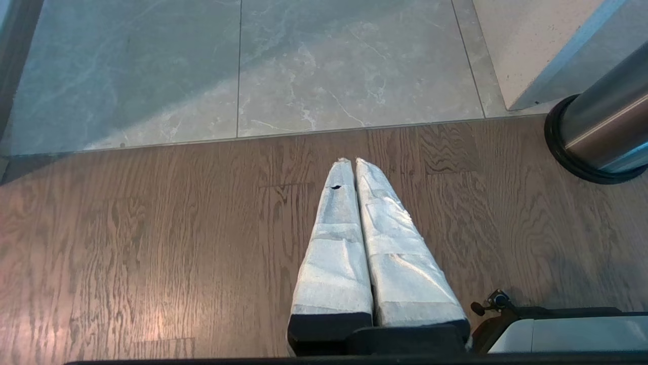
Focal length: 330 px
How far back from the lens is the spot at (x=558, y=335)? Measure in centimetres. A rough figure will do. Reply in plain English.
About 41 centimetres.
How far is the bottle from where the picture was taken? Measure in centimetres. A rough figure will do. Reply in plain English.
I'd need a view that shows the bottle, and this one doesn't.
